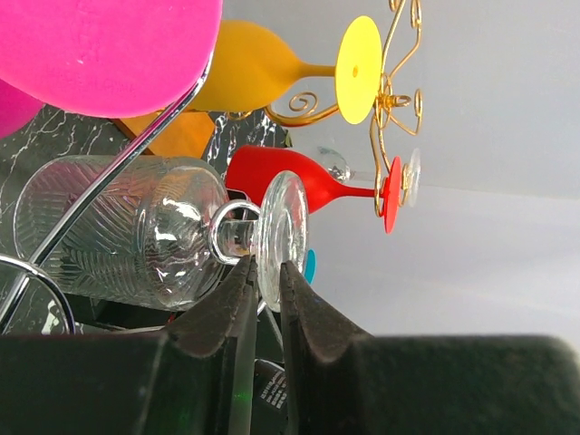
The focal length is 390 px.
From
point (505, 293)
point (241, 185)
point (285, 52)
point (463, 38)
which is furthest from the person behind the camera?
point (505, 293)

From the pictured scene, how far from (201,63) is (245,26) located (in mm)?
248

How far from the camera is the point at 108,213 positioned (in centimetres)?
17.7

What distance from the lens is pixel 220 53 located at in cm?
31.9

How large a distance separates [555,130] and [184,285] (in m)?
0.774

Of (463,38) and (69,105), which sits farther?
(463,38)

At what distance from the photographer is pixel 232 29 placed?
32.6 cm

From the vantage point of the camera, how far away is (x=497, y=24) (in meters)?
0.590

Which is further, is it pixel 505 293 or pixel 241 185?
pixel 505 293

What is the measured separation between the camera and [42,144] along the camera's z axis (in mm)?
405

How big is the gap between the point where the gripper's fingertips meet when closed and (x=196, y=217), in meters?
0.048

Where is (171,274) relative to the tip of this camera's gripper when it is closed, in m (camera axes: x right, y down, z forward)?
(-0.044, 0.006, 0.024)

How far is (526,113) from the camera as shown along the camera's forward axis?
0.705 metres

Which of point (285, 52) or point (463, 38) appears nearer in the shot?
point (285, 52)

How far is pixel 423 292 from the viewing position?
2.785 ft

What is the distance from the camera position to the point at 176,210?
0.572 feet

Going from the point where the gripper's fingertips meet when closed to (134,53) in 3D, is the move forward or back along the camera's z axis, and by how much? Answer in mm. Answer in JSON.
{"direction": "back", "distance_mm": 56}

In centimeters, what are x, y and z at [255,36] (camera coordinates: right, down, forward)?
(-2.9, -14.7, 31.8)

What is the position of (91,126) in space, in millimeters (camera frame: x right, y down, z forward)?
(-238, -109, 457)

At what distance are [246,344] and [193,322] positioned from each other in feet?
0.071

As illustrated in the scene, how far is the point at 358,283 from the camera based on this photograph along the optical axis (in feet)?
2.984

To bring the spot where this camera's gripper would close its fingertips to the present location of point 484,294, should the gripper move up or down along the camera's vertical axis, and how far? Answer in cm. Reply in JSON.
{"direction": "down", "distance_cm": 13.7}

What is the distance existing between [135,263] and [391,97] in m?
0.322

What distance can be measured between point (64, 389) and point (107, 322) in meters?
0.213

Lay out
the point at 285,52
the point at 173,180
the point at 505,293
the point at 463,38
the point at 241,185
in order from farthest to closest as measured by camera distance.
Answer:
1. the point at 505,293
2. the point at 463,38
3. the point at 241,185
4. the point at 285,52
5. the point at 173,180

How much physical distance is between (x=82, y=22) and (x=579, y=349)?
2.912ft

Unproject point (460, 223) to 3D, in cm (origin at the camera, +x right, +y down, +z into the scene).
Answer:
(38.0, 1.3, 88.7)
